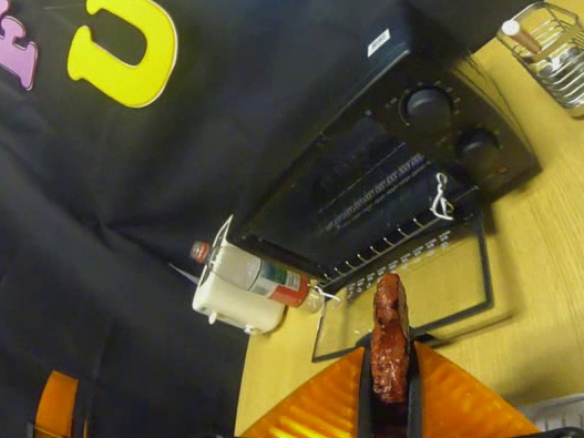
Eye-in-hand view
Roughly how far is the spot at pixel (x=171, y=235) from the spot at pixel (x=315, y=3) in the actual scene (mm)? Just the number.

803

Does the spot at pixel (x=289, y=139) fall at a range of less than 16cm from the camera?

No.

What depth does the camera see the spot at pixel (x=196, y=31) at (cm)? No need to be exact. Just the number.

58

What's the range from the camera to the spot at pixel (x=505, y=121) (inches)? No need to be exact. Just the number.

10

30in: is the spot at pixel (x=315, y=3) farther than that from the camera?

No.

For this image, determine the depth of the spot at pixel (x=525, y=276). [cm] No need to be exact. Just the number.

25

